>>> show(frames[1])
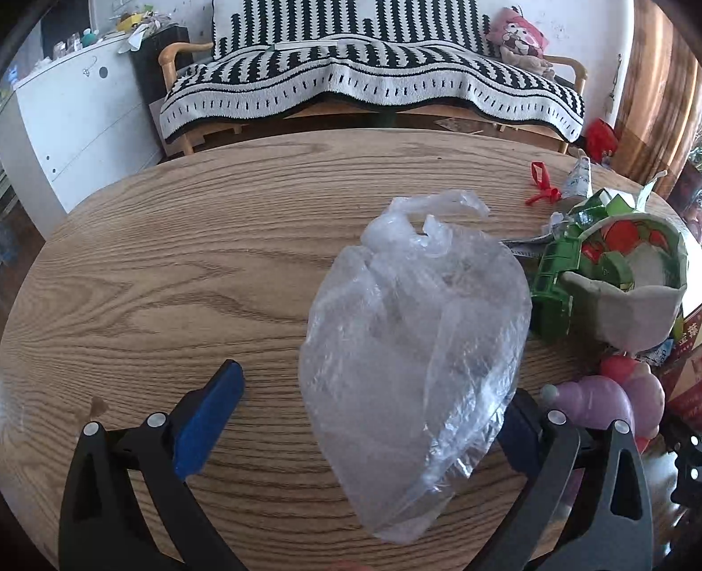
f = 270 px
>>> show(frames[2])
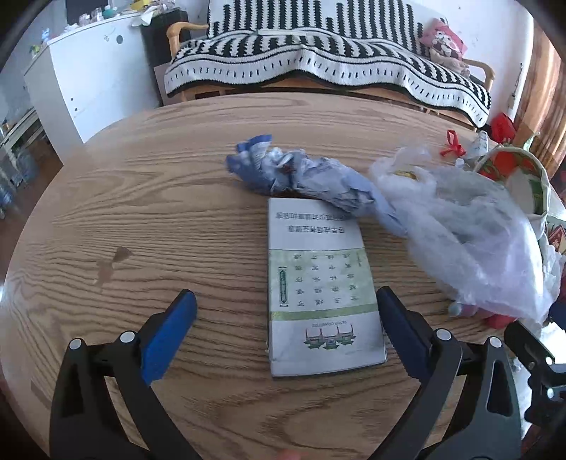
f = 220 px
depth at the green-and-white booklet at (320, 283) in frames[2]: 11cm
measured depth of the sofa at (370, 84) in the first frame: 67cm
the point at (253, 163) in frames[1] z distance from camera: 23cm
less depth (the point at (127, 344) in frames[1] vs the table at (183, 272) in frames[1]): the point at (127, 344) in frames[1]
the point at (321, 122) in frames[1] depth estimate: 124cm
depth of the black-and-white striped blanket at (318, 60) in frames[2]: 66cm
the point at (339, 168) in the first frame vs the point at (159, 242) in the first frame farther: the point at (339, 168) in the first frame
